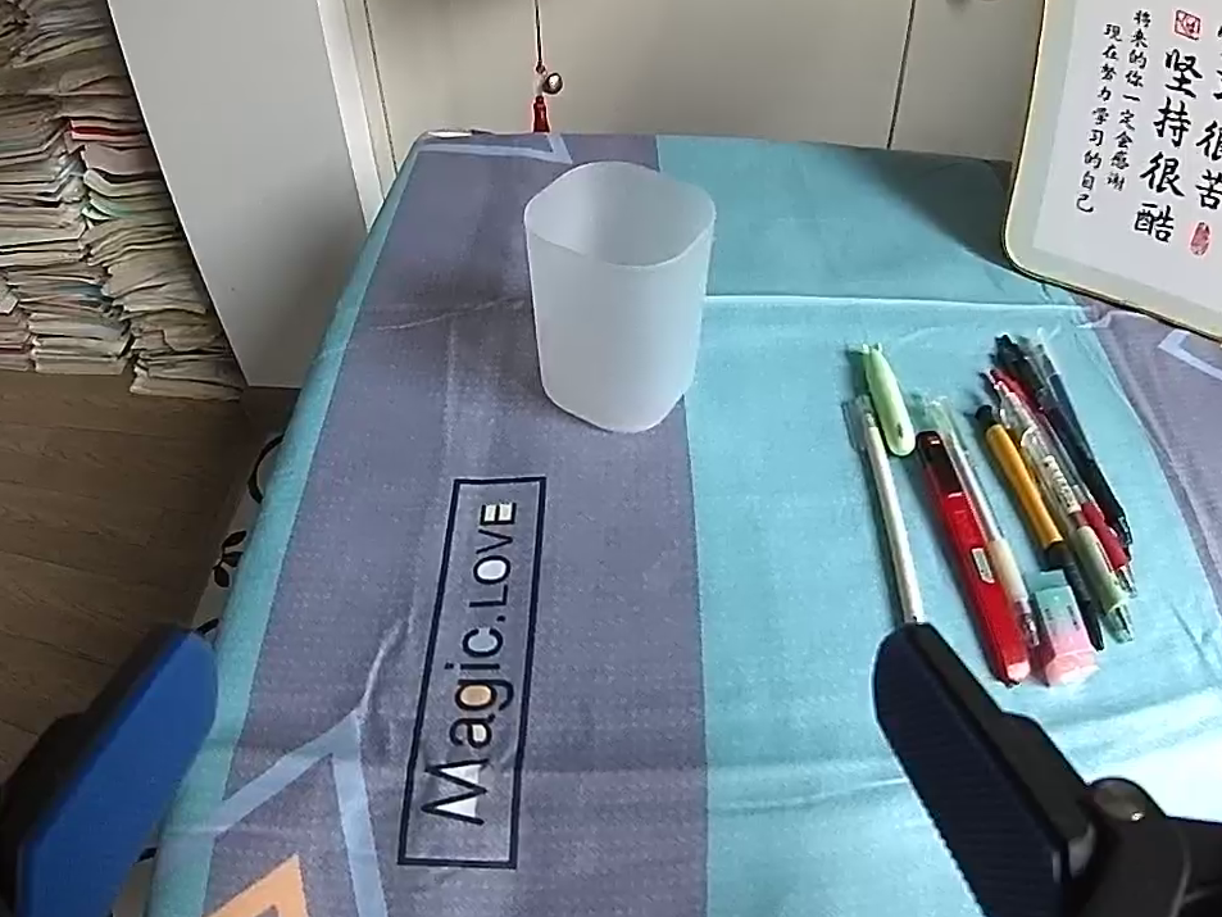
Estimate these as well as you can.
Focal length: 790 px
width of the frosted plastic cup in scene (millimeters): 71
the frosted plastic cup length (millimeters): 115
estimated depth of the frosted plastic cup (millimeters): 340
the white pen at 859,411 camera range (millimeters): 352
